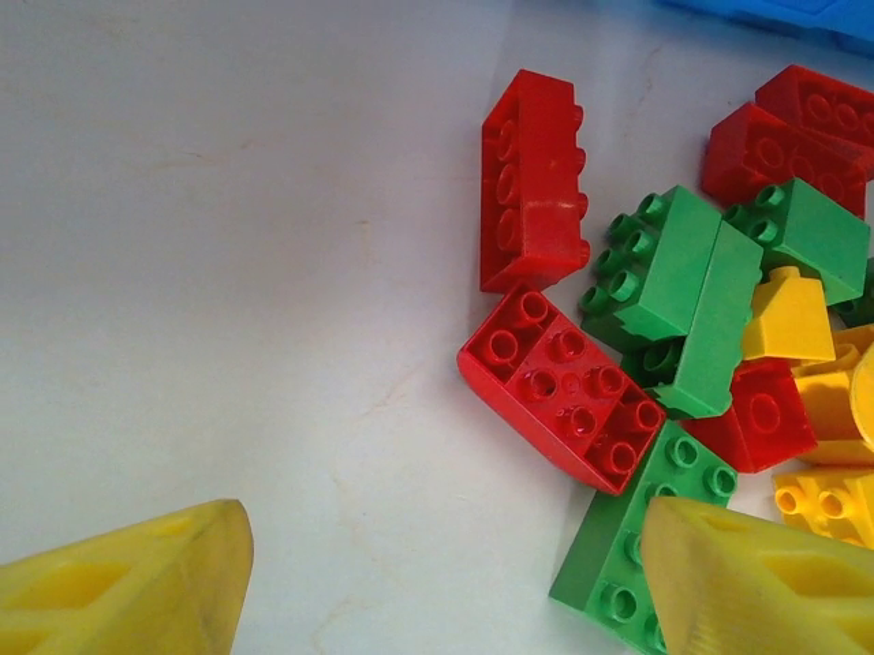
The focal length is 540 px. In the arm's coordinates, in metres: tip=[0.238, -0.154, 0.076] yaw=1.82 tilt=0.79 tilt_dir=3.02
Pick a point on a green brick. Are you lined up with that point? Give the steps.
Green brick: pixel (628, 539)
Going straight down, the gripper lands at: (369, 509)
Offset right in the picture ~ 0.071 m
Offset up in the picture ~ -0.010 m
Picture right, in the arm's axes = (cos(yaw), sin(yaw)) = (cos(1.82), sin(1.82)) = (-0.247, 0.969)
Picture up, in the arm's axes = (-sin(yaw), cos(yaw)) = (-0.969, -0.247)
Move = offset right * picture right + offset up * picture up = 0.071 * (-0.247, 0.969) + (-0.010) * (-0.969, -0.247) = (-0.008, 0.071) m
Goal = tip + move = (0.238, -0.154) + (-0.008, 0.071) = (0.230, -0.083) m
Distance to move = sqrt((-0.008)**2 + 0.071**2) = 0.071 m
Lined up (within 0.02 m)? 0.071 >= 0.02, so no
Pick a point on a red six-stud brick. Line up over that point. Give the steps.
Red six-stud brick: pixel (560, 389)
Going straight down, the gripper lands at: (369, 509)
Offset right in the picture ~ 0.051 m
Offset up in the picture ~ 0.033 m
Picture right, in the arm's axes = (cos(yaw), sin(yaw)) = (cos(1.82), sin(1.82)) = (-0.247, 0.969)
Picture up, in the arm's axes = (-sin(yaw), cos(yaw)) = (-0.969, -0.247)
Move = offset right * picture right + offset up * picture up = 0.051 * (-0.247, 0.969) + 0.033 * (-0.969, -0.247) = (-0.045, 0.041) m
Goal = tip + move = (0.238, -0.154) + (-0.045, 0.041) = (0.193, -0.113) m
Distance to move = sqrt((-0.045)**2 + 0.041**2) = 0.061 m
Lined up before the move (within 0.02 m)? 0.061 >= 0.02, so no
